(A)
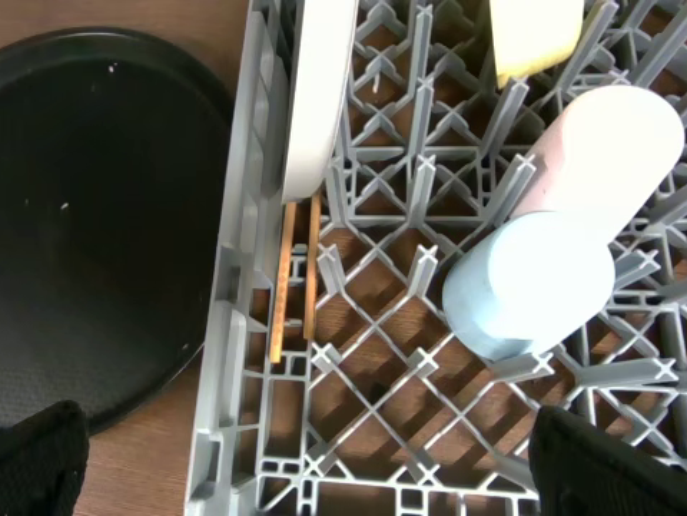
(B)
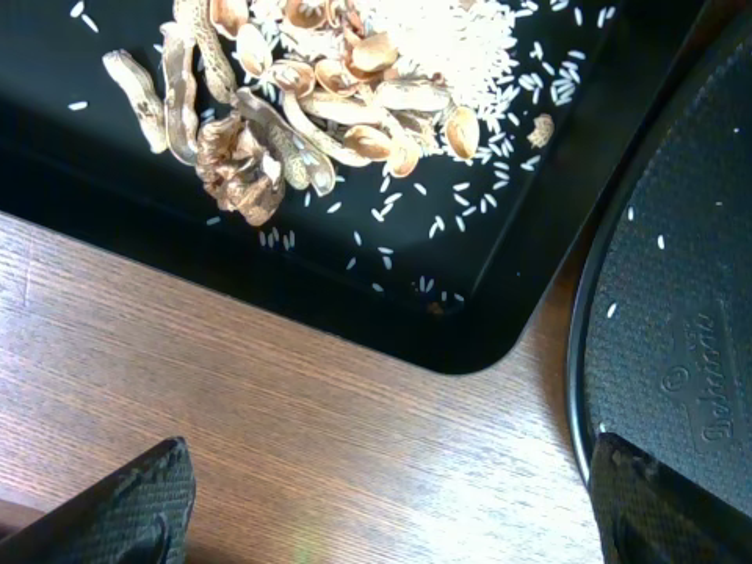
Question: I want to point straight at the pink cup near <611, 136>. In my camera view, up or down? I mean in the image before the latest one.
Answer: up

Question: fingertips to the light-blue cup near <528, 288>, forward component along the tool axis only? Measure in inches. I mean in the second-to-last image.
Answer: about 4.7 in

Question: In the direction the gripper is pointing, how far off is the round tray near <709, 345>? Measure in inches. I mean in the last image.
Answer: about 5.3 in

